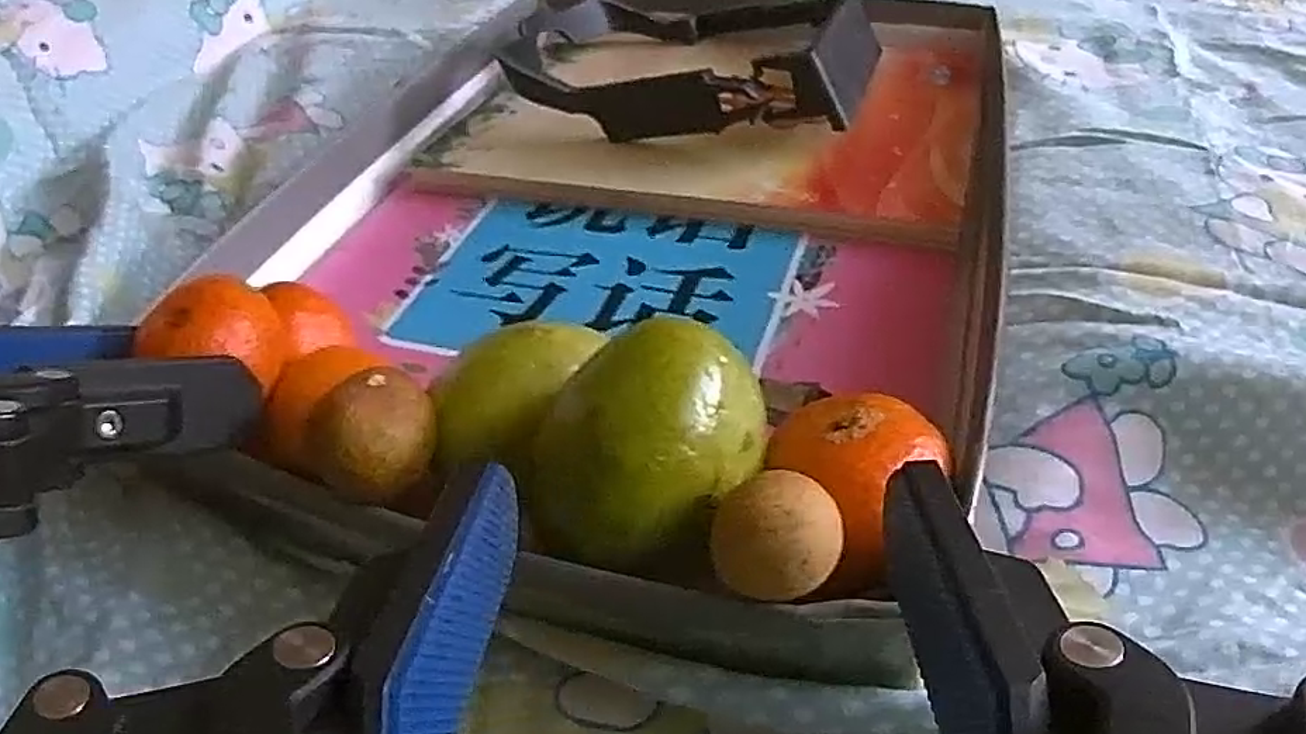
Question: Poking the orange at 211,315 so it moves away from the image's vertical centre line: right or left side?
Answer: right

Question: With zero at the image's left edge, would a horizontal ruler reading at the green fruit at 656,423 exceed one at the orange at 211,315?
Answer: yes

